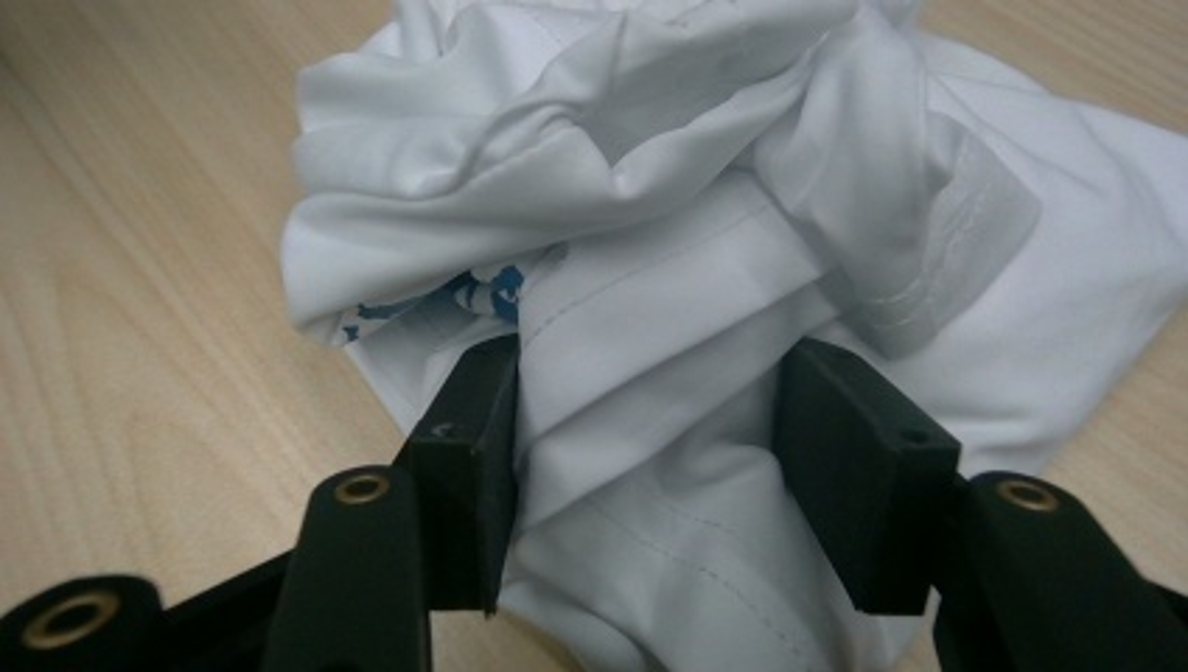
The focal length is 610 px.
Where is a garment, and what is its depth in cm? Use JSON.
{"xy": [752, 175], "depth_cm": 8.0}
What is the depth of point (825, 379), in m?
0.077
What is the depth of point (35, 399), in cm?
12.1
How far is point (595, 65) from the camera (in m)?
0.069
